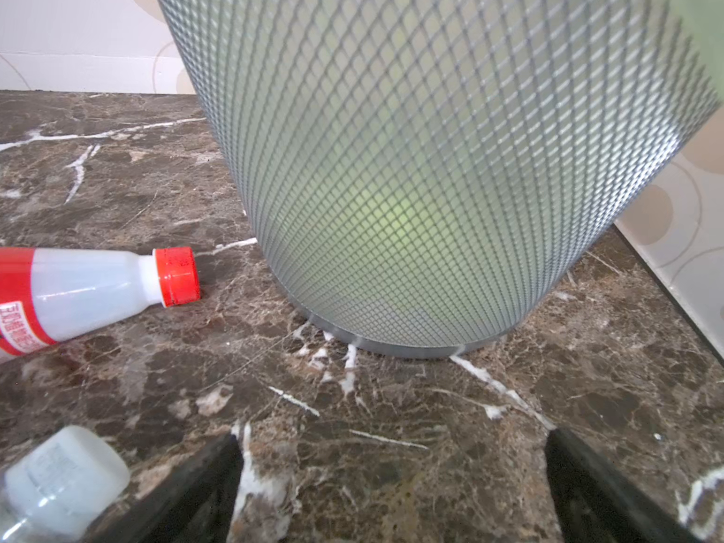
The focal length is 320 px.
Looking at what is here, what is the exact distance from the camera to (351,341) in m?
0.181

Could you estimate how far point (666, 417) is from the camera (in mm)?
160

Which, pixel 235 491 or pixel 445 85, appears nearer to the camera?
pixel 445 85

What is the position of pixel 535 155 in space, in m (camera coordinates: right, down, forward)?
(0.044, -0.028, 0.075)

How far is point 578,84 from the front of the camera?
6.2 centimetres

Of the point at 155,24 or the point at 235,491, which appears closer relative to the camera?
the point at 235,491

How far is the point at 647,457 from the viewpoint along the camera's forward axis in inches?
5.87

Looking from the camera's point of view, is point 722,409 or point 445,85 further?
point 722,409

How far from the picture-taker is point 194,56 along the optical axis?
0.100 metres

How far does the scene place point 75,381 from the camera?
0.569 ft

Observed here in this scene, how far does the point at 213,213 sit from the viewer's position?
0.246 meters

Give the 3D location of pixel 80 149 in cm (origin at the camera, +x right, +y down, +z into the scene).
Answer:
(-23.2, -9.5, 28.6)

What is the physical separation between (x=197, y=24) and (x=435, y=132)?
0.069m

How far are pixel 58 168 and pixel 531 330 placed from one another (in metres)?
0.370

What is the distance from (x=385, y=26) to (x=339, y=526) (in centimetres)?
16.6

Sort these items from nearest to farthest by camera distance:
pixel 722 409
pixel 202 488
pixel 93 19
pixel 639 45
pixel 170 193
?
pixel 639 45 < pixel 202 488 < pixel 722 409 < pixel 170 193 < pixel 93 19

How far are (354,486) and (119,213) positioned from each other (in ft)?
0.770

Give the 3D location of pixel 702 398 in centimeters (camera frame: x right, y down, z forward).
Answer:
(20.1, 7.0, 16.6)

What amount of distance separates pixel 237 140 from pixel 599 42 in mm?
103

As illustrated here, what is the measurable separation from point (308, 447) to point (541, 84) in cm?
16.0

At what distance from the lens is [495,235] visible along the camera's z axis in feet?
0.323

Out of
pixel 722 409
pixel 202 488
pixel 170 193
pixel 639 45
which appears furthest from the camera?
pixel 170 193

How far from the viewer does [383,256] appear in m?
0.116
